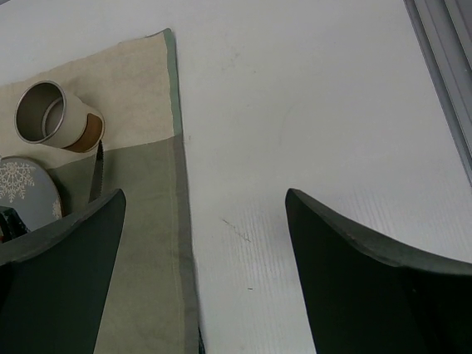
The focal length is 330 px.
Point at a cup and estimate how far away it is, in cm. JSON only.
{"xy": [51, 118], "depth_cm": 43.4}
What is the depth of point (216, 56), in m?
0.410
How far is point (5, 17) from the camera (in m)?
0.569
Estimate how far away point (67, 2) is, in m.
0.523
